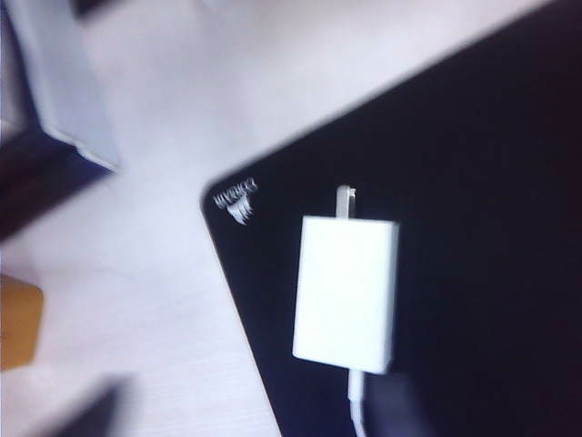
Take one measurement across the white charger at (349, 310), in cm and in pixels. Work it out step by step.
Real span: about 4.6 cm
Edge pixels: (296, 307), (392, 314)
Span in the image = sqrt((392 - 296)^2 + (314 - 307)^2) = 96 px
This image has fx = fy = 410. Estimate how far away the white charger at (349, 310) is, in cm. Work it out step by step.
Depth = focal length * real span / span in the image = 410 * 4.6 / 96 = 19.6 cm
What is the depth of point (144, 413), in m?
0.080
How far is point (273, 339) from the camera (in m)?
0.243
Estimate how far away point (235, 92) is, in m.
0.272
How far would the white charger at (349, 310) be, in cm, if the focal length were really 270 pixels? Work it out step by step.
Depth = focal length * real span / span in the image = 270 * 4.6 / 96 = 12.9 cm
